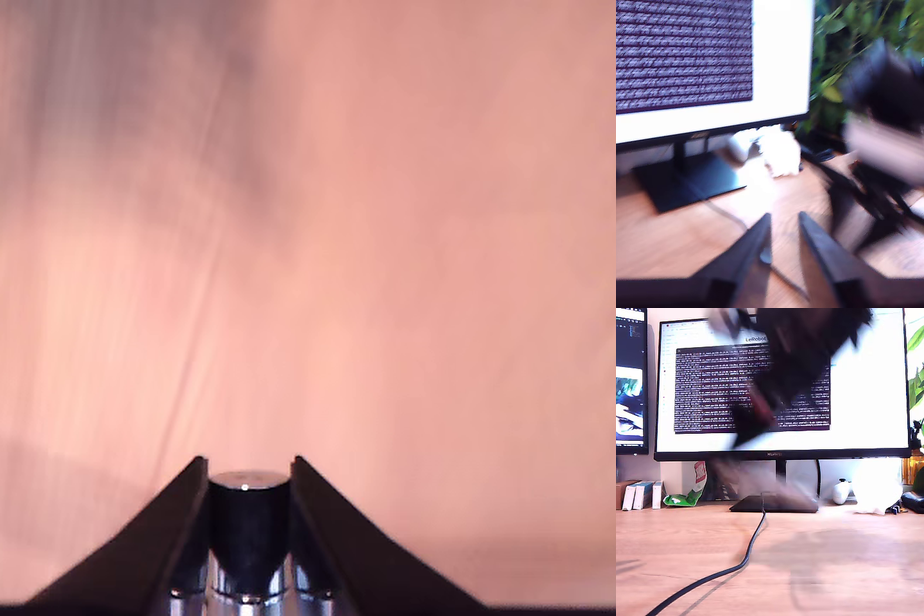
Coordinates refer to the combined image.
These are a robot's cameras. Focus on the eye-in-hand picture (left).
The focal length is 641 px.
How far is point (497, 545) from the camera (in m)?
0.227
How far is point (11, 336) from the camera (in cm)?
23.7
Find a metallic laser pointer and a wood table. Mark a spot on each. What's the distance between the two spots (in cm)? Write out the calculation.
Metallic laser pointer: at (247, 567), depth ≈ 11.3 cm
Wood table: at (412, 282), depth ≈ 24.9 cm
Gap in the image plane ≈ 9.1 cm
Depth gap = 24.9 − 11.3 = 13.6 cm
Total distance = √(gap in the image plane² + depth gap²) = √(9.1² + 13.6²) = 16.4 cm
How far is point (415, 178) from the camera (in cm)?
25.9
